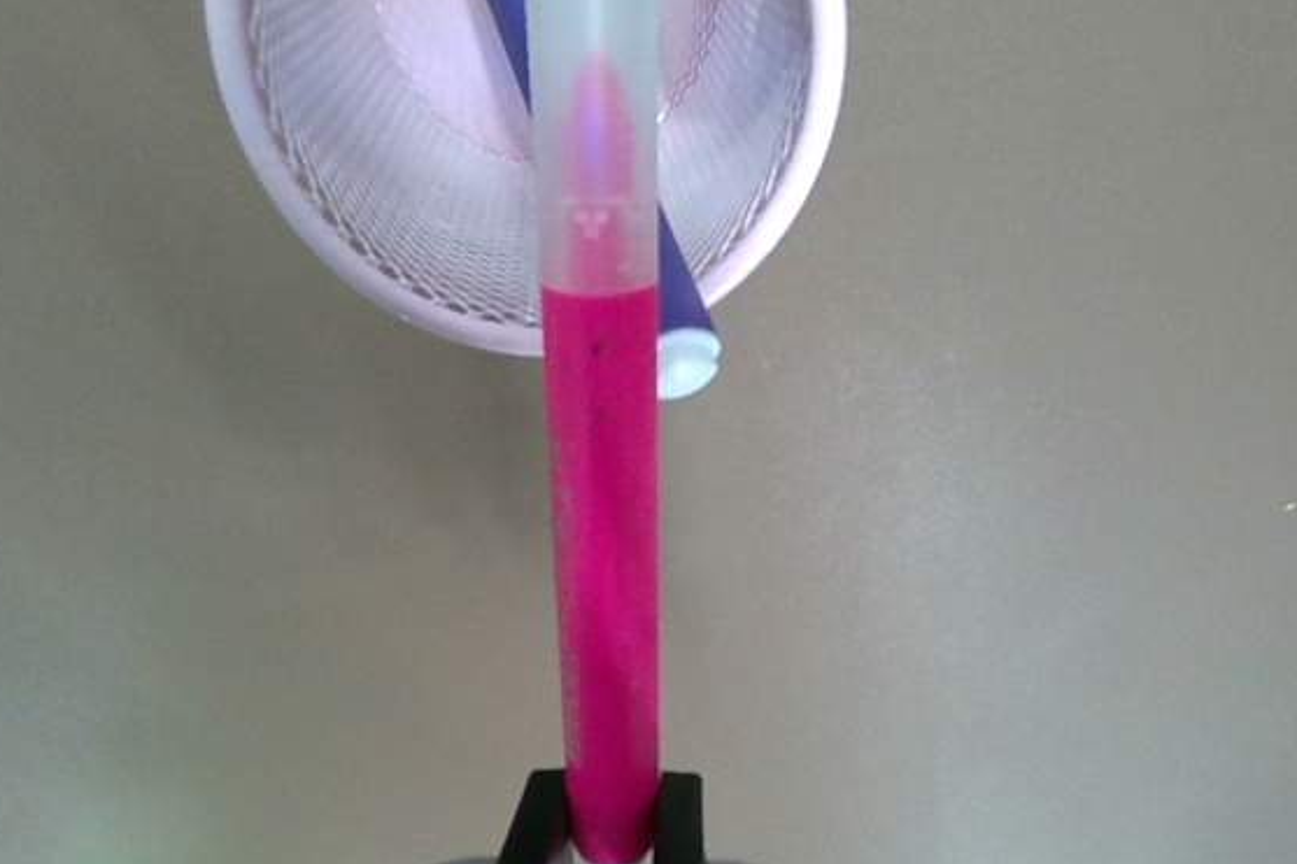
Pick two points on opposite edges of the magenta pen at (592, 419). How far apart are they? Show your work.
True span ≈ 1.4 cm
Endpoints: (548, 420), (657, 419)
Span in pixels = √((657 − 548)² + (420 − 419)²) = 109 px
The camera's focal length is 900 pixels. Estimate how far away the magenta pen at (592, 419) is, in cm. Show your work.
Depth = focal length × true span ÷ span in pixels = 900 × 1.4 ÷ 109 = 11.6 cm
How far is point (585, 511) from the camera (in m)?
0.12
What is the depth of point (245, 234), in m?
0.23
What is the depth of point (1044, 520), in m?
0.33
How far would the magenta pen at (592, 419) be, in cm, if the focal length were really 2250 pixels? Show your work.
Depth = focal length × true span ÷ span in pixels = 2250 × 1.4 ÷ 109 = 28.9 cm
